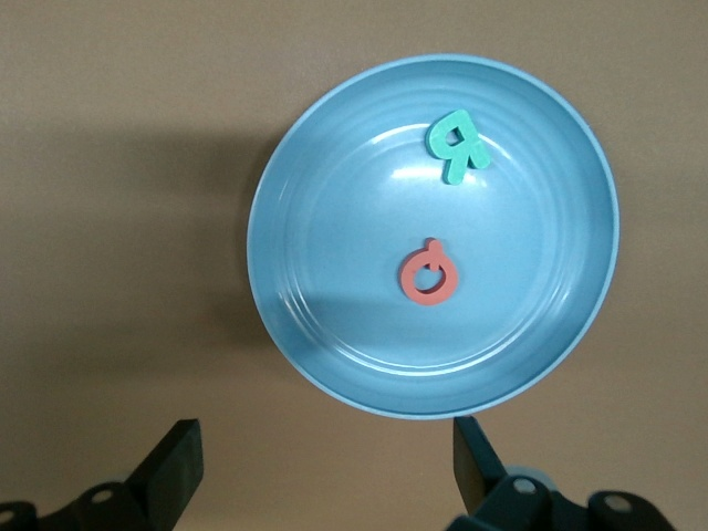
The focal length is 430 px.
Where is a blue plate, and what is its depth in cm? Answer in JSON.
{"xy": [332, 242], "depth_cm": 24.0}
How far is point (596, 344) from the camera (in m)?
0.271
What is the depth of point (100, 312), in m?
0.250
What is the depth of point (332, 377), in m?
0.248
